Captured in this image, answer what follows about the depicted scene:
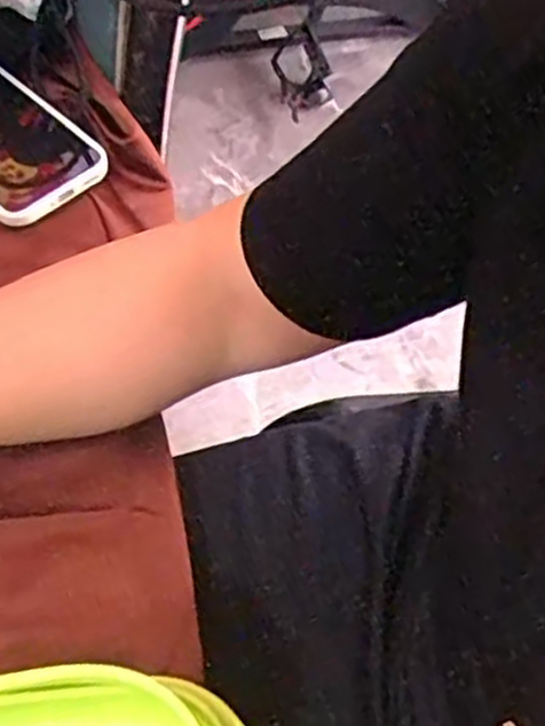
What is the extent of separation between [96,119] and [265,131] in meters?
0.96

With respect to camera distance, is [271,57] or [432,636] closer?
[432,636]

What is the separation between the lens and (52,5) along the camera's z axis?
529mm

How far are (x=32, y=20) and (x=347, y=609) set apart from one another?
0.42 meters

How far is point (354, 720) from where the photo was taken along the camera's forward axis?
38.9 cm

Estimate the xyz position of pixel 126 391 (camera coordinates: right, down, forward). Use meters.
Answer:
(-0.072, 0.014, 0.404)

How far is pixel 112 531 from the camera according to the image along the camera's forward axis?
15.67 inches

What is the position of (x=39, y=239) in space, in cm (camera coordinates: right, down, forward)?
(-14.4, -7.6, 49.6)

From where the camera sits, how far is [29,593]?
375 mm

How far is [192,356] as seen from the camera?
41.1 centimetres

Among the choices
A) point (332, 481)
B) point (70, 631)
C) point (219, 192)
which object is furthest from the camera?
point (219, 192)

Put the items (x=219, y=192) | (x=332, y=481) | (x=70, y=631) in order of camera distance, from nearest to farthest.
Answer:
1. (x=70, y=631)
2. (x=332, y=481)
3. (x=219, y=192)

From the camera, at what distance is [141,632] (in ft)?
1.24

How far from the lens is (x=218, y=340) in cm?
41.1

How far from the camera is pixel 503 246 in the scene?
0.37m

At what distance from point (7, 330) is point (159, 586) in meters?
0.14

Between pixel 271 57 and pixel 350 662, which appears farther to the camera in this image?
pixel 271 57

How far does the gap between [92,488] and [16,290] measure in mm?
105

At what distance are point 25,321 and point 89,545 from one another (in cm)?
11.1

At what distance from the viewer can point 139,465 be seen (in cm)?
41.4

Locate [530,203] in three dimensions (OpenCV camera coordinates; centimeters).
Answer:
(10.8, -6.8, 36.0)

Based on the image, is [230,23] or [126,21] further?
[230,23]

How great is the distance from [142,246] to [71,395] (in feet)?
0.28
